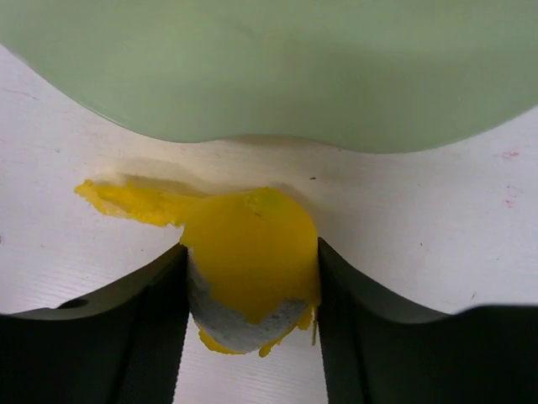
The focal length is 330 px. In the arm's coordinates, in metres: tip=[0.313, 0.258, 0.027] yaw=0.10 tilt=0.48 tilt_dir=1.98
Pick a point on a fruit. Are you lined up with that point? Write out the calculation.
Fruit: pixel (248, 252)
Where the gripper would land: (255, 243)
Offset right in the image ≈ 0.003 m
Offset up in the image ≈ 0.013 m (measured parallel to the ground, though from here the point appears below the landing spot)
Image right, in the arm's axes = (cos(yaw), sin(yaw)) = (cos(0.10), sin(0.10)) = (0.995, 0.100)
Image up, in the arm's axes = (-sin(yaw), cos(yaw)) = (-0.100, 0.995)
Move = offset right × image right + offset up × image up = 0.003 × (0.995, 0.100) + 0.013 × (-0.100, 0.995) = (0.002, 0.013) m
New position = tip + move = (0.313, 0.258) + (0.002, 0.013) = (0.315, 0.271) m
Length of the move = √(0.002² + 0.013²) = 0.013 m
Lined up (within 0.02 m)? 0.013 < 0.02, so yes
